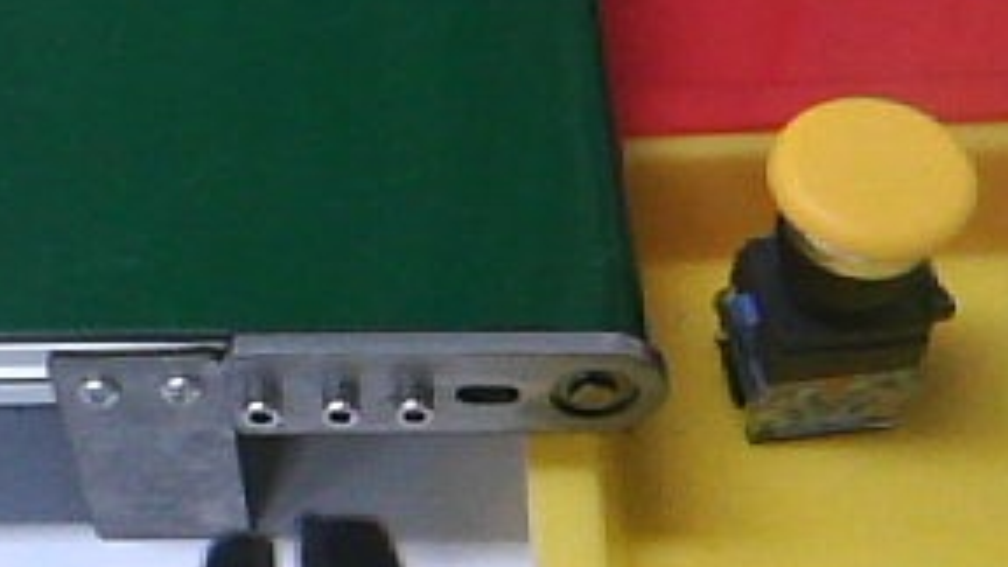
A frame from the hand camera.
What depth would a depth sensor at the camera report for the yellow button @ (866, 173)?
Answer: about 32.3 cm
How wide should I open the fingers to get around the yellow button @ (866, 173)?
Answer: about 3.6 cm
